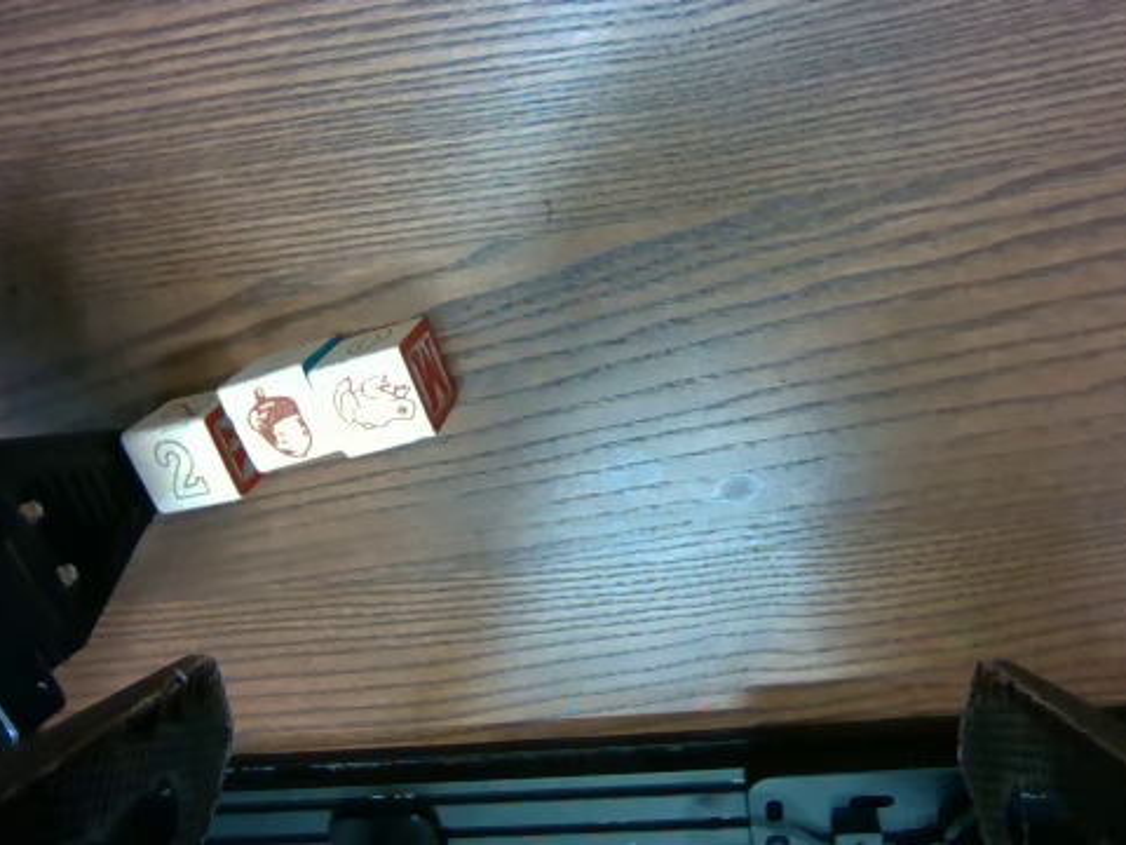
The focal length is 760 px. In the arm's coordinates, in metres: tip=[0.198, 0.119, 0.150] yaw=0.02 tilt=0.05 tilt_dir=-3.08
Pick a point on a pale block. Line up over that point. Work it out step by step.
Pale block: pixel (193, 468)
Spot straight below the gripper: (621, 319)
Error right in the image: about -0.133 m
Error up in the image: about -0.043 m
Image right, in the arm's axes = (cos(yaw), sin(yaw)) = (cos(0.02), sin(0.02)) = (1.000, 0.020)
Image up, in the arm's axes = (-sin(yaw), cos(yaw)) = (-0.020, 1.000)
Move = error right * image right + error up * image up = -0.133 * (1.000, 0.020) + (-0.043) * (-0.020, 1.000) = (-0.132, -0.046) m
New position = tip + move = (0.198, 0.119) + (-0.132, -0.046) = (0.066, 0.073) m
Distance to move = sqrt((-0.132)^2 + (-0.046)^2) = 0.140 m
Lined up to begin with (within 0.02 m)? 0.140 >= 0.02, so no
